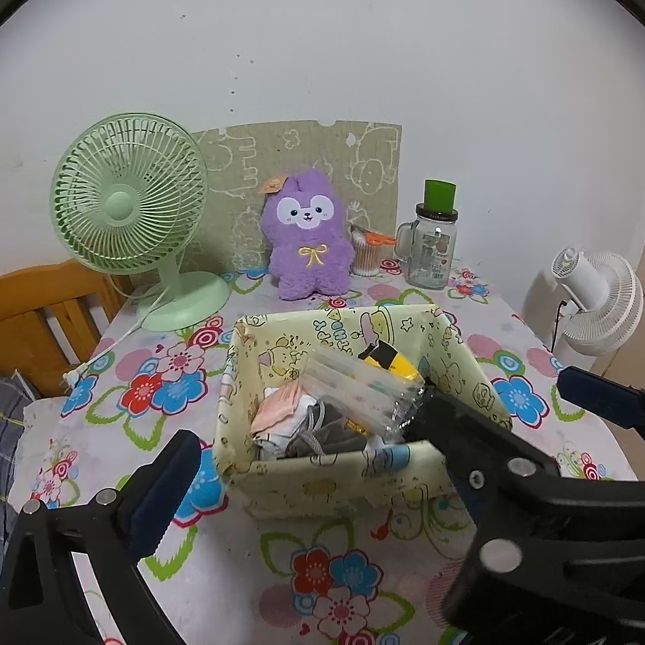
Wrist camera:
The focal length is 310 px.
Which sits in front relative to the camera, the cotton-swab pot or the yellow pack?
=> yellow pack
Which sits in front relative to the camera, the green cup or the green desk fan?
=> green desk fan
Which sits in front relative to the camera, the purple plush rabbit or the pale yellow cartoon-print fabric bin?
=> pale yellow cartoon-print fabric bin
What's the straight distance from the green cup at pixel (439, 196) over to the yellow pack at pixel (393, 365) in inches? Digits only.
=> 13.3
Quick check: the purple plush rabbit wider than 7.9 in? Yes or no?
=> no
